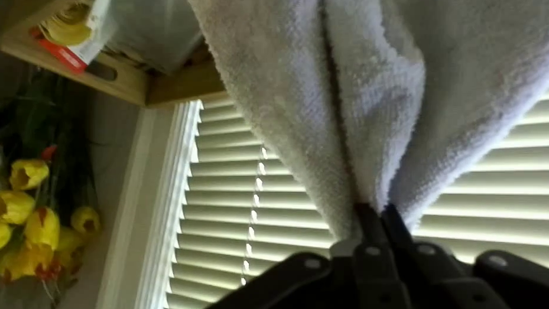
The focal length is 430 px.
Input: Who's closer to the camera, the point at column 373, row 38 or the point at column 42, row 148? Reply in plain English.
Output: That's the point at column 373, row 38.
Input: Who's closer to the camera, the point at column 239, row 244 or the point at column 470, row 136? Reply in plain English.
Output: That's the point at column 470, row 136.
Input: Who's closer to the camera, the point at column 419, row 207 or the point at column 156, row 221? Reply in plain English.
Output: That's the point at column 419, row 207.
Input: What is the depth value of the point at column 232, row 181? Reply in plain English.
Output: Somewhere near 54.0 cm.
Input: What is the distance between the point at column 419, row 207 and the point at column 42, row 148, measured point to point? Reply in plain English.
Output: It comes to 65.0 cm.
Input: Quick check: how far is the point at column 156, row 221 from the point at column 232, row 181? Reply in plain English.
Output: 12.5 cm or so.
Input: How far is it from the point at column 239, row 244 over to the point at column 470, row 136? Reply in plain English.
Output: Estimated: 40.0 cm.
